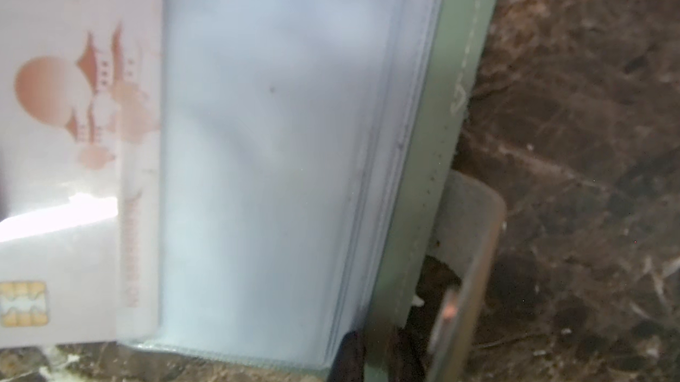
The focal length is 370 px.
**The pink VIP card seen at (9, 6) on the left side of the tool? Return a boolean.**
True

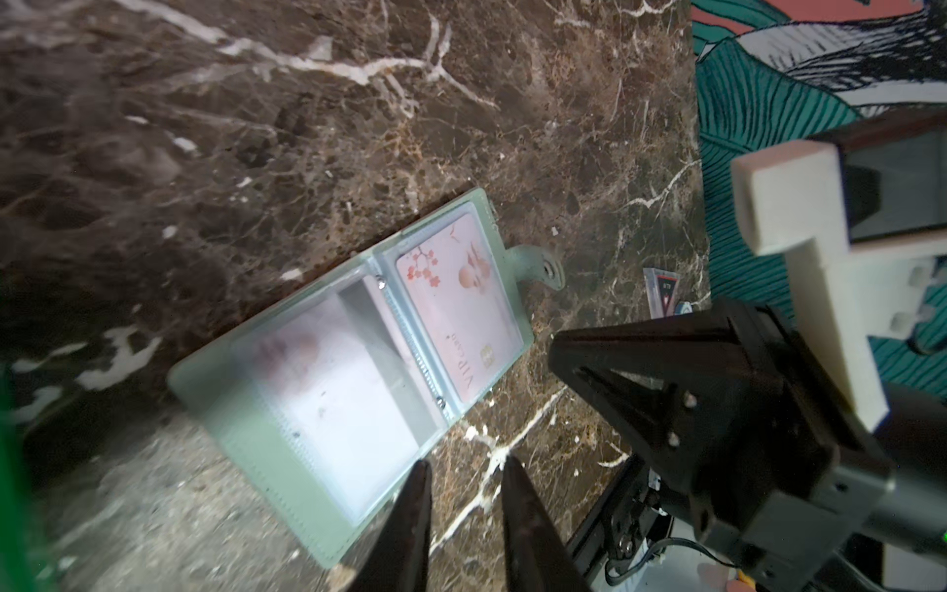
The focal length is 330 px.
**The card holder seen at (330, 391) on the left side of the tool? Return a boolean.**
True

